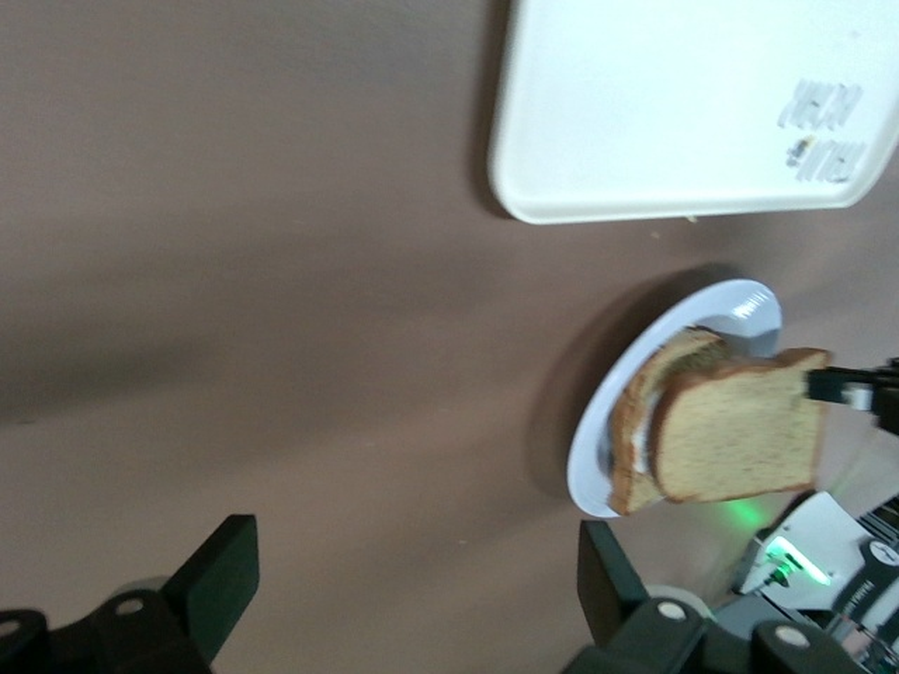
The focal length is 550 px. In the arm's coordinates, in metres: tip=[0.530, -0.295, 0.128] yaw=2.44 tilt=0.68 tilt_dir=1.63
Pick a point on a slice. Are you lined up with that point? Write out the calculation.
Slice: at (735, 434)
Spot straight below the gripper: (297, 345)
Error right in the picture ~ 0.294 m
Error up in the picture ~ -0.140 m
Picture right, in the arm's axes = (cos(yaw), sin(yaw)) = (cos(2.44), sin(2.44)) = (-0.764, 0.645)
Picture up, in the arm's axes = (-sin(yaw), cos(yaw)) = (-0.645, -0.764)
Move = error right * picture right + error up * picture up = 0.294 * (-0.764, 0.645) + (-0.140) * (-0.645, -0.764) = (-0.134, 0.297) m
New position = tip + move = (0.530, -0.295) + (-0.134, 0.297) = (0.396, 0.002) m
Distance to move = sqrt((-0.134)**2 + 0.297**2) = 0.326 m
Lined up (within 0.02 m)? 0.326 >= 0.02, so no
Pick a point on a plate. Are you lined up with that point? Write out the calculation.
Plate: at (740, 308)
Spot straight below the gripper: (297, 345)
Error right in the picture ~ 0.309 m
Error up in the picture ~ -0.052 m (as if seen from straight overhead; perspective puts the point's pixel above the landing spot)
Picture right, in the arm's axes = (cos(yaw), sin(yaw)) = (cos(2.44), sin(2.44)) = (-0.764, 0.645)
Picture up, in the arm's axes = (-sin(yaw), cos(yaw)) = (-0.645, -0.764)
Move = error right * picture right + error up * picture up = 0.309 * (-0.764, 0.645) + (-0.052) * (-0.645, -0.764) = (-0.203, 0.239) m
New position = tip + move = (0.530, -0.295) + (-0.203, 0.239) = (0.327, -0.056) m
Distance to move = sqrt((-0.203)**2 + 0.239**2) = 0.314 m
Lined up (within 0.02 m)? 0.314 >= 0.02, so no
